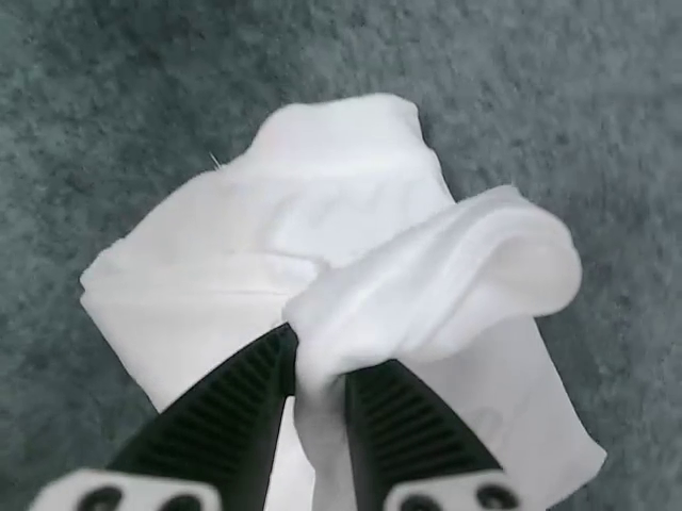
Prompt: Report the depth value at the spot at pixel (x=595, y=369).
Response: I'd estimate 8in.

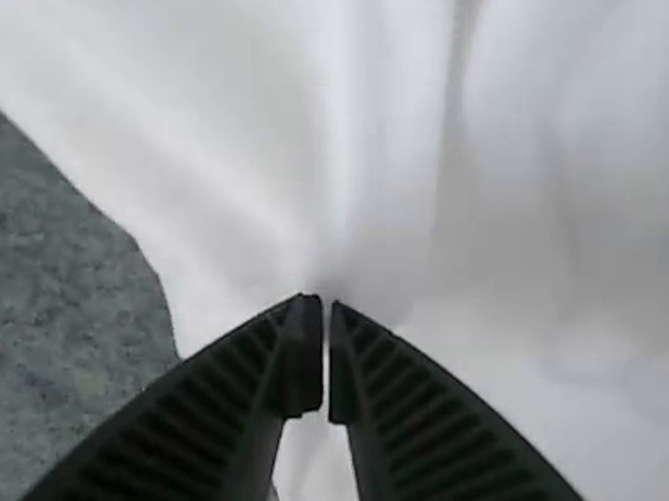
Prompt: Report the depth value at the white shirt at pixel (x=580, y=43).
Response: I'd estimate 4in.

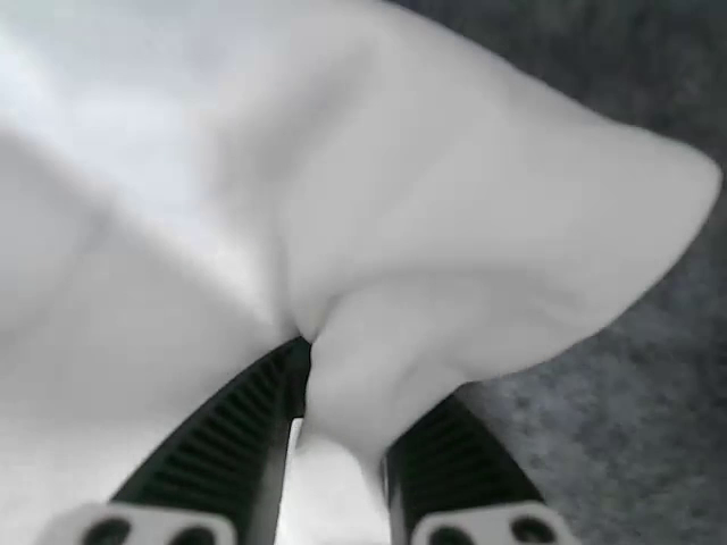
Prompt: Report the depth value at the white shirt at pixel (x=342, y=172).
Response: I'd estimate 4in.

